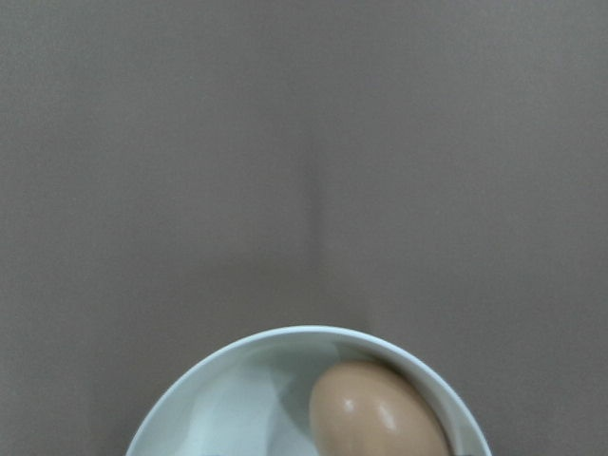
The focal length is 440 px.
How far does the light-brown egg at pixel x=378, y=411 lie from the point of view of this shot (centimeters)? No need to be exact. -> around 15 cm
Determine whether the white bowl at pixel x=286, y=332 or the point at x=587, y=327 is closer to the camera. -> the white bowl at pixel x=286, y=332
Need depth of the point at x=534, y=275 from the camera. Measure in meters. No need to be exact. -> around 0.19 m
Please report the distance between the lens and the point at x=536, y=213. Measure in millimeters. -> around 189 mm
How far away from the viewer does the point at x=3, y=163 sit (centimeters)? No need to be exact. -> around 19 cm
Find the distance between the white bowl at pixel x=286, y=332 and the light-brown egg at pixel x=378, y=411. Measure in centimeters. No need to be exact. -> around 4 cm
